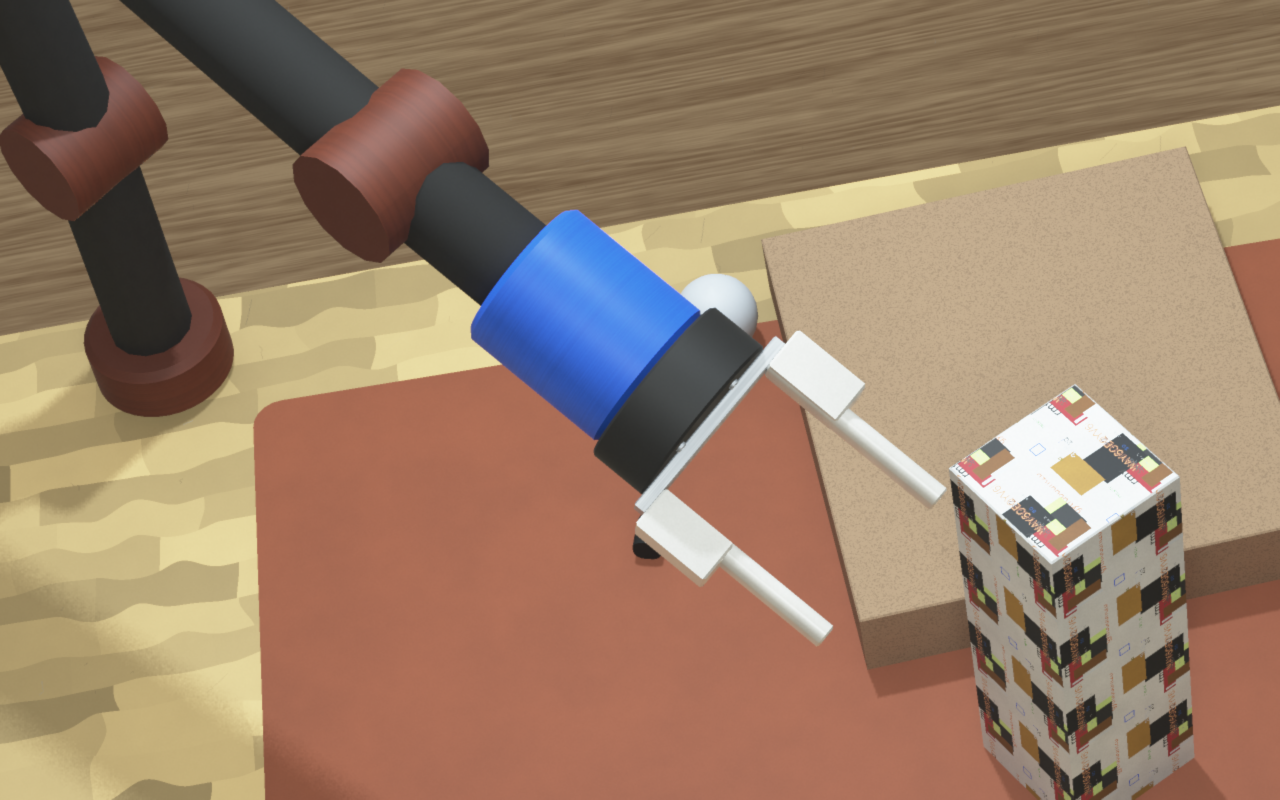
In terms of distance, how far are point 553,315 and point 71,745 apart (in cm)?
44.0

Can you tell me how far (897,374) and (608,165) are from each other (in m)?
1.05

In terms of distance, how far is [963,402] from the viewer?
1871mm

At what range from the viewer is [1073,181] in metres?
1.96

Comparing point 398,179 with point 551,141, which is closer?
point 398,179

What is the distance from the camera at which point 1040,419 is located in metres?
1.64

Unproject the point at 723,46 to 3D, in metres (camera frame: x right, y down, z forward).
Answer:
(0.065, -0.276, 2.985)

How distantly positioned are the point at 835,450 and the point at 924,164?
1038mm

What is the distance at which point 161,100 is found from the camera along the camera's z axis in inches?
119.47

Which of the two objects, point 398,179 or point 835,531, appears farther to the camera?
point 835,531

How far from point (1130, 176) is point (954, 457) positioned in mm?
200

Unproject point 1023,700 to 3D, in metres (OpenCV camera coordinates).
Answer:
(0.171, 0.134, 1.707)

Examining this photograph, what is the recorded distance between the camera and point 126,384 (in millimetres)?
1972

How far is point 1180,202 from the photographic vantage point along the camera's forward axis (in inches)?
76.19

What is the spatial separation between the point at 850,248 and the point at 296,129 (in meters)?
0.43

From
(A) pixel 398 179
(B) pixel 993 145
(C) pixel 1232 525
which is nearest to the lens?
(A) pixel 398 179

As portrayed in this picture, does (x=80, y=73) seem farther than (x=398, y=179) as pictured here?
Yes

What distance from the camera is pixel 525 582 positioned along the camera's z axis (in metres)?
1.89

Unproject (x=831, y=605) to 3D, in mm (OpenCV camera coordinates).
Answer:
(93, 100, 1853)

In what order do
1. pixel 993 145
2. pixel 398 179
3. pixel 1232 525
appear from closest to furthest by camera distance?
pixel 398 179 < pixel 1232 525 < pixel 993 145

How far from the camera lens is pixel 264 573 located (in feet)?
6.29

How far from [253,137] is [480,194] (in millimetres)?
1436

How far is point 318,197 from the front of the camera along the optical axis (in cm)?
159.7
